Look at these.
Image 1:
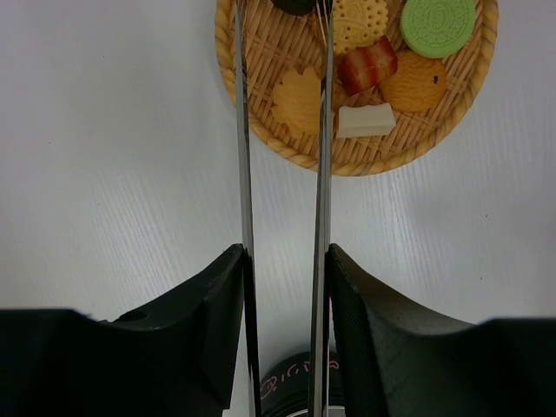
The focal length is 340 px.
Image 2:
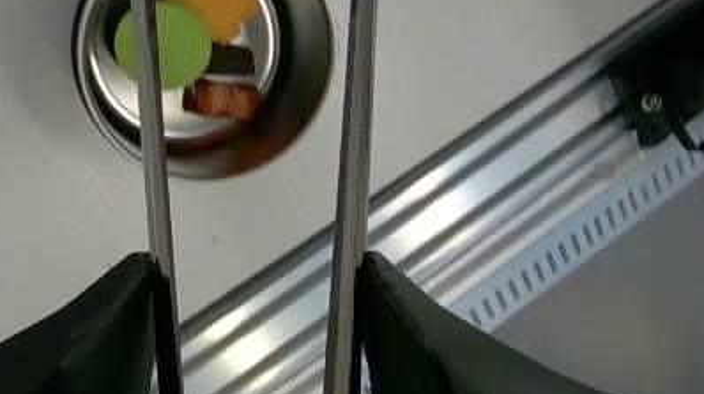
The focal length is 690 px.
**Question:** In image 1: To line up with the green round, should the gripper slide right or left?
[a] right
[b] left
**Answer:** [a]

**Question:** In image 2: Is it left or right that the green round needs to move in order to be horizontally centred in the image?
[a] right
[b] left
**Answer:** [a]

